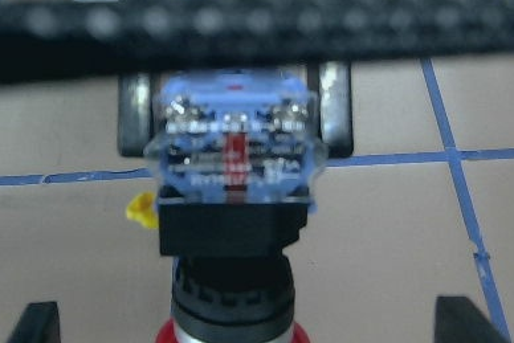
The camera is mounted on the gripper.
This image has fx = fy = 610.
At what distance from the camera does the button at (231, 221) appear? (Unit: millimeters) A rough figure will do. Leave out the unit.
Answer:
207
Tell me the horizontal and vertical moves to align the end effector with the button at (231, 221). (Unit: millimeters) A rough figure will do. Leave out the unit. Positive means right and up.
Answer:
[0, 8]
